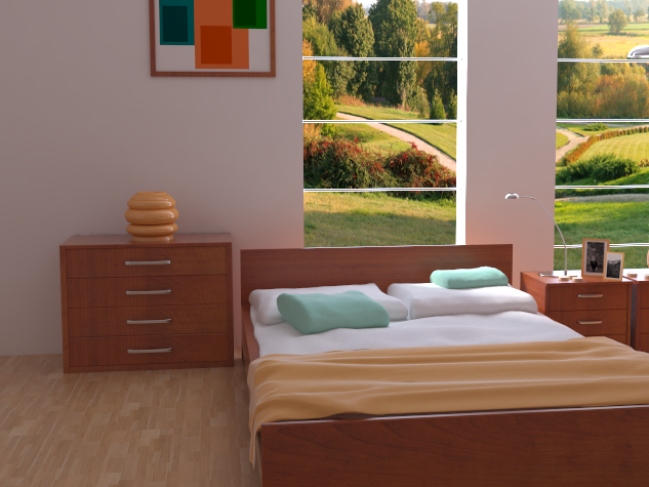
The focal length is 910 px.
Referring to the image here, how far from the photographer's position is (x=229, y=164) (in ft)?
15.7

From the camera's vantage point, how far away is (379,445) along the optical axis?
2.74m

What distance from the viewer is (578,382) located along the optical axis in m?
2.97

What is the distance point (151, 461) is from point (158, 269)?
1355 mm

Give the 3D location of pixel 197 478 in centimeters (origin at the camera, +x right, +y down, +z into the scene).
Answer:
(-43, 79, 308)

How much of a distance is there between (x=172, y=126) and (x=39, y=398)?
1.54 m

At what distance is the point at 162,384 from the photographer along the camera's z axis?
420 centimetres

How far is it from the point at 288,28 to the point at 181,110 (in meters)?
0.70

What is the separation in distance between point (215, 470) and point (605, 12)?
5.08 meters

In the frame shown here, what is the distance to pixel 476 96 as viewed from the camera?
491 centimetres

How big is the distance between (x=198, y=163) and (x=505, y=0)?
1.87 meters

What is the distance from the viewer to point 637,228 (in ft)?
22.8

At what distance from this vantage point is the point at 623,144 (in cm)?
688

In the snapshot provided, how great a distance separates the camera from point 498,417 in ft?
9.12

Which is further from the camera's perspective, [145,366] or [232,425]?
[145,366]

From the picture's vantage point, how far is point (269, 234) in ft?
16.0

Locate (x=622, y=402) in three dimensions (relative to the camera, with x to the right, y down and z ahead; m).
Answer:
(0.94, 0.50, 2.86)

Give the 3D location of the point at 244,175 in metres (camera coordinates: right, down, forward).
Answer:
(-0.42, -0.36, 4.81)

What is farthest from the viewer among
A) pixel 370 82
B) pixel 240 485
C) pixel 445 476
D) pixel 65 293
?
pixel 370 82

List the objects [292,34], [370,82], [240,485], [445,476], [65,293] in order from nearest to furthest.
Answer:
[445,476] → [240,485] → [65,293] → [292,34] → [370,82]

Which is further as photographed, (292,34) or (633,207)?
(633,207)

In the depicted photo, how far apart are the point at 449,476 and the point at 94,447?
136 cm

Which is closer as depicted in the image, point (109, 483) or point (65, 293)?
point (109, 483)
